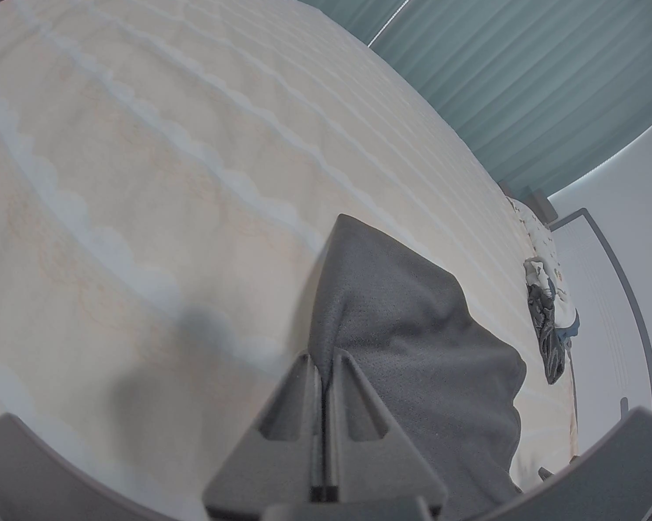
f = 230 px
Operator: Please verify whether the lens is less than 3 cm from pixel column 187, row 404. Write 1 for yes and 0 for no.
Robot: 0
Operator: Tell me which of pixel column 174, row 78 and pixel column 309, row 98 is more distant from the lens.
Robot: Pixel column 309, row 98 sits farther back.
Operator: Find the distance between pixel column 417, row 202 and the camera.
Robot: Approximately 26.5 cm.
Operator: Is pixel column 415, row 71 or pixel column 302, row 26 the nearer one?
Robot: The nearer one is pixel column 302, row 26.
Operator: Along the viewing direction, how far away is pixel column 455, row 370?
Robot: Around 16.7 cm.
Operator: Could you work out the distance between pixel column 455, row 370 and pixel column 302, row 26?
Robot: About 69.7 cm.
Operator: I need the actual distance from pixel column 415, row 71 to pixel column 417, row 202, not the on-screen one.
Robot: Looks like 137.9 cm.
Operator: What distance separates pixel column 187, row 404 from pixel column 309, row 98?
Robot: My estimate is 28.4 cm.
